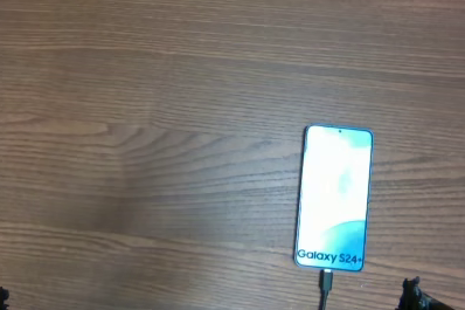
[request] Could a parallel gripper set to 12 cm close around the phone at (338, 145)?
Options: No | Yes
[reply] Yes
